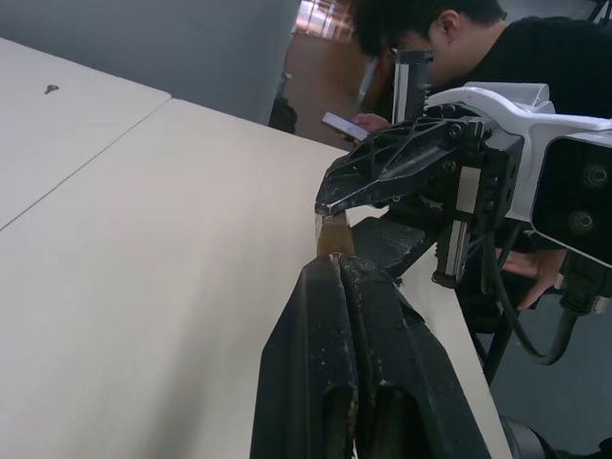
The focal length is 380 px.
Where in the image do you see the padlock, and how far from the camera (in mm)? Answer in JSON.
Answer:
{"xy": [331, 236], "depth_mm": 104}

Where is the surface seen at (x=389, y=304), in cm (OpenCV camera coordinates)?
(1.5, 1.4, 7.0)

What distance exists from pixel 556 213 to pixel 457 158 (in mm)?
45

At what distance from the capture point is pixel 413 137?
0.437ft

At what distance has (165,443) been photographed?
19.3cm

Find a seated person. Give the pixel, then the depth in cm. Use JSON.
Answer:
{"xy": [460, 38], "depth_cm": 76.4}

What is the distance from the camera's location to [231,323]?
26.5 cm

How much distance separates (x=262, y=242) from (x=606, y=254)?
257 mm

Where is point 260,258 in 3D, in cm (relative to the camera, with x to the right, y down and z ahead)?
(-3.9, 2.5, 33.1)

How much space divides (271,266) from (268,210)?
8.5 cm

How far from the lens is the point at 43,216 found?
11.42 inches

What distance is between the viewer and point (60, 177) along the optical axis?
13.13 inches

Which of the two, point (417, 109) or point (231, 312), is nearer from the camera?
point (417, 109)

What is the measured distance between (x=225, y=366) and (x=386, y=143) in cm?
17.3

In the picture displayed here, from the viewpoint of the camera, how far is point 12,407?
0.184 metres

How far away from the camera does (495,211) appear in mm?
151

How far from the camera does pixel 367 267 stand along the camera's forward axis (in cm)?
8.4

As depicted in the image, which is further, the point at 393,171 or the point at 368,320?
the point at 393,171

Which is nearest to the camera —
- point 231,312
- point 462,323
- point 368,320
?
point 368,320
